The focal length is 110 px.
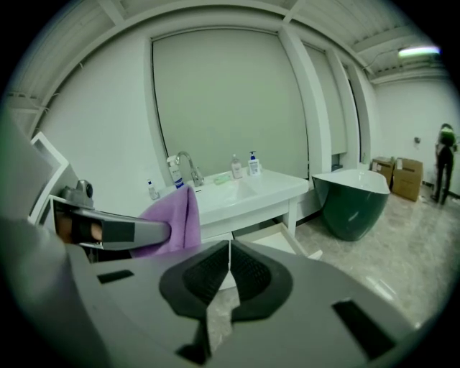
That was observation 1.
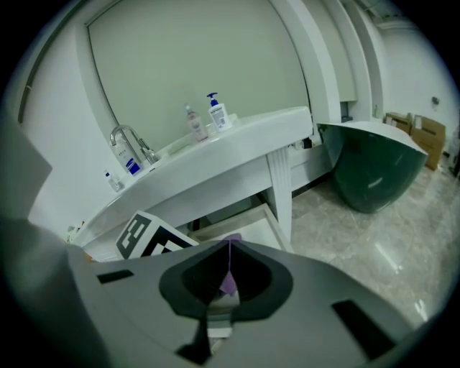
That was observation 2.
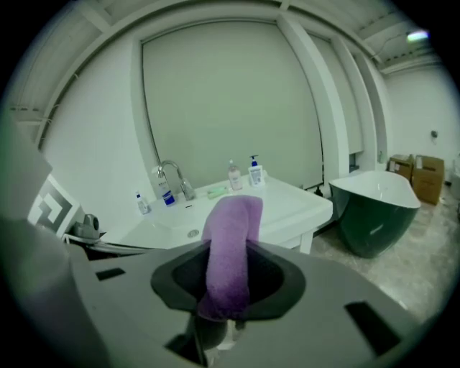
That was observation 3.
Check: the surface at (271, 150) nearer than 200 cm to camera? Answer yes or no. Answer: Yes
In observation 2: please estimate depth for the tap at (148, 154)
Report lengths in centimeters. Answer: I'd say 45.4 cm.
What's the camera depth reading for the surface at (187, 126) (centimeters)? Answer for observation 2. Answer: 67.9 cm.
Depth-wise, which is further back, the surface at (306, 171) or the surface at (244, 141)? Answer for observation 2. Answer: the surface at (306, 171)
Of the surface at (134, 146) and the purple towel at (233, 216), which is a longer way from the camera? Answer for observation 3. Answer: That would be the surface at (134, 146).
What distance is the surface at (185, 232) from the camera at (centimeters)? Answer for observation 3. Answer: The camera is 48.7 cm from the surface at (185, 232).
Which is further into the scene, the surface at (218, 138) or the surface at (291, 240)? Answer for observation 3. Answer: the surface at (218, 138)
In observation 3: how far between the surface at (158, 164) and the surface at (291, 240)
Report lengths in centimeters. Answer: Approximately 98.3 cm.
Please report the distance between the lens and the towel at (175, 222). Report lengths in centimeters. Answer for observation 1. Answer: I'd say 12.0 cm.
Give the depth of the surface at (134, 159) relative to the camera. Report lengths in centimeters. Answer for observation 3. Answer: Roughly 58.0 cm from the viewpoint.
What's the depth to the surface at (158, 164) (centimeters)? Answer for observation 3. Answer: 77.6 cm, roughly.
